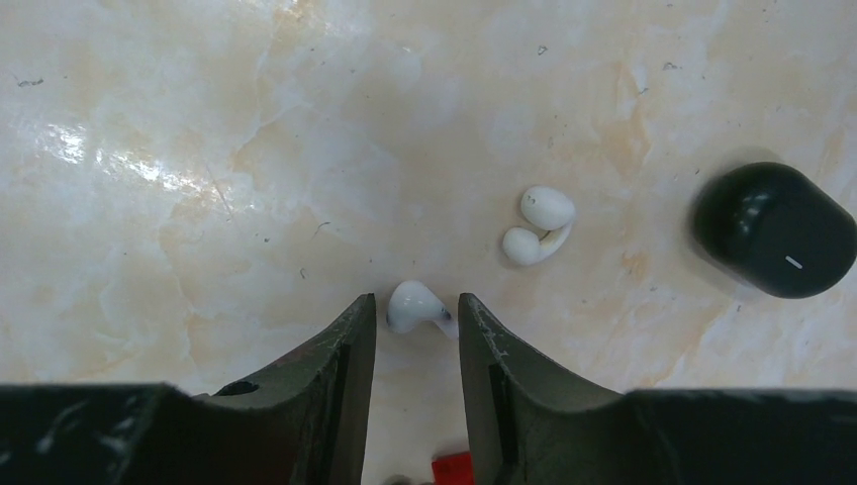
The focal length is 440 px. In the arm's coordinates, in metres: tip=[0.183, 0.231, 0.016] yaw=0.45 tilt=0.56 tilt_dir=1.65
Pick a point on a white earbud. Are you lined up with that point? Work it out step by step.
White earbud: at (414, 307)
Spot straight below the gripper: (415, 301)
Error right in the picture ≈ 0.000 m
Error up in the picture ≈ -0.002 m
Picture right, in the arm's axes = (cos(yaw), sin(yaw)) = (cos(0.45), sin(0.45)) = (0.900, 0.435)
Picture up, in the arm's axes = (-sin(yaw), cos(yaw)) = (-0.435, 0.900)
Move = error right × picture right + error up × picture up = 0.000 × (0.900, 0.435) + (-0.002) × (-0.435, 0.900) = (0.001, -0.002) m
Goal = tip + move = (0.183, 0.231) + (0.001, -0.002) = (0.184, 0.229) m
Distance to move = √(0.001² + (-0.002)²) = 0.002 m
Lined up (within 0.02 m)? 0.002 < 0.02, so yes
